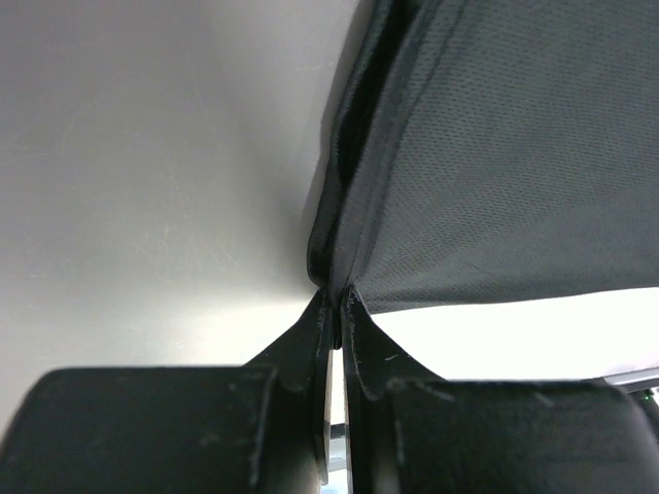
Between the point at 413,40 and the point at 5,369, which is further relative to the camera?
the point at 5,369

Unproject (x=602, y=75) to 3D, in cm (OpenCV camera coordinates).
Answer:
(6.9, -4.4, 10.2)

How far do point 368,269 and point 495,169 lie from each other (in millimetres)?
52

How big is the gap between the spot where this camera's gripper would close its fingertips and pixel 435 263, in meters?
0.039

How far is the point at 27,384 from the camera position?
15.4 centimetres

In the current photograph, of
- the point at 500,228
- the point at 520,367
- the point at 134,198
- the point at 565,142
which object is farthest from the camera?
the point at 520,367

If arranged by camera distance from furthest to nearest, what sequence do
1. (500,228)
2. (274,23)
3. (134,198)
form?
(500,228) > (134,198) > (274,23)

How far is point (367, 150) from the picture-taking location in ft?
0.330

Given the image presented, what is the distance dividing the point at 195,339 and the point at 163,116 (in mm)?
100

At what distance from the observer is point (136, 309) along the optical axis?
0.435ft

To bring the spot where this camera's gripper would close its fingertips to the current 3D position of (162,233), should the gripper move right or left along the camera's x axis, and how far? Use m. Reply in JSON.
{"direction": "left", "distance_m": 0.047}

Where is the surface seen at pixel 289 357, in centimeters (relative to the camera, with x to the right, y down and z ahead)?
(-0.9, 2.3, 8.5)

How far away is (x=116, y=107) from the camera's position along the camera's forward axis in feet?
0.256

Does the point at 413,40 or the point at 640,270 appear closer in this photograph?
the point at 413,40

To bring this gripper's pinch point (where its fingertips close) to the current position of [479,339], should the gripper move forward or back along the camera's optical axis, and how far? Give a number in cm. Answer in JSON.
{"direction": "forward", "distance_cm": 8.1}

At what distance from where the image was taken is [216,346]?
0.544ft

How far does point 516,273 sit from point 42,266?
0.562ft

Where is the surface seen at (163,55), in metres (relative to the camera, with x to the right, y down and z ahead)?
(-0.031, -0.035, 0.073)

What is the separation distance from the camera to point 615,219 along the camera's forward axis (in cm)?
15.6

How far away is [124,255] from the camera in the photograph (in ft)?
0.365

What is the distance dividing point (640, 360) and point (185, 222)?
0.476 m

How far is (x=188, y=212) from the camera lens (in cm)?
10.4

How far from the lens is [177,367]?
35 mm

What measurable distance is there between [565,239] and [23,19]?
0.571 ft

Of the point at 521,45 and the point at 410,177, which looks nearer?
the point at 521,45

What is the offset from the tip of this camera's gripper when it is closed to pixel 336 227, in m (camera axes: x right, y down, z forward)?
(-0.001, -0.025, -0.031)
